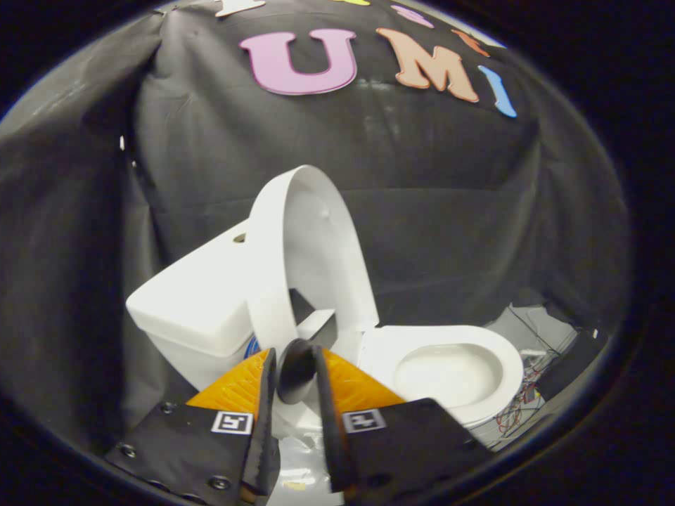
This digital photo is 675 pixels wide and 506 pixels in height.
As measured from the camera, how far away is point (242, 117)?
440 mm

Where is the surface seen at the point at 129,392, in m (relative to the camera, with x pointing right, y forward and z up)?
(-0.352, 0.196, -0.286)

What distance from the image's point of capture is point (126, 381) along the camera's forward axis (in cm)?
20.8

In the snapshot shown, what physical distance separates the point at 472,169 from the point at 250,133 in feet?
2.24

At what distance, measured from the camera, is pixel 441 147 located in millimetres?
581

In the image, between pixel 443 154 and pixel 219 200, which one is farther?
pixel 443 154

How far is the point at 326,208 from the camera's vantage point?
1.221ft

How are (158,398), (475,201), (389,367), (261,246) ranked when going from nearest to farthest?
1. (261,246)
2. (158,398)
3. (389,367)
4. (475,201)

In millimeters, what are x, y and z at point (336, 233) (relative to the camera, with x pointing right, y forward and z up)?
(-1, 412, 40)

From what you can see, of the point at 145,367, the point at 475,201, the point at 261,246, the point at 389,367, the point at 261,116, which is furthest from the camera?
the point at 475,201

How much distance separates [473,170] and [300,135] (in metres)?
0.57

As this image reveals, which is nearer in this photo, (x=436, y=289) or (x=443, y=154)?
(x=443, y=154)

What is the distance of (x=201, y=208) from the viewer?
1.601 ft

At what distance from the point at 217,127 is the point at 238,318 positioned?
54.7 cm

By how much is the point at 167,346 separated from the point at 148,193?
1.561 feet

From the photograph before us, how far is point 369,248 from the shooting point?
663 millimetres

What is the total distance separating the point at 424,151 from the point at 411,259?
38.3 centimetres

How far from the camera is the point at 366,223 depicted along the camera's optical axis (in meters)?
0.63

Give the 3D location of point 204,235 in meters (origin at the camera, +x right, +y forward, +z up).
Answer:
(-0.330, 0.507, 0.053)

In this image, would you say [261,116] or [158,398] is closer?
[158,398]

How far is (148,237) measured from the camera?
1.277 feet

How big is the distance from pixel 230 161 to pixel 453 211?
2.217ft

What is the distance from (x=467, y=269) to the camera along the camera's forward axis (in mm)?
784
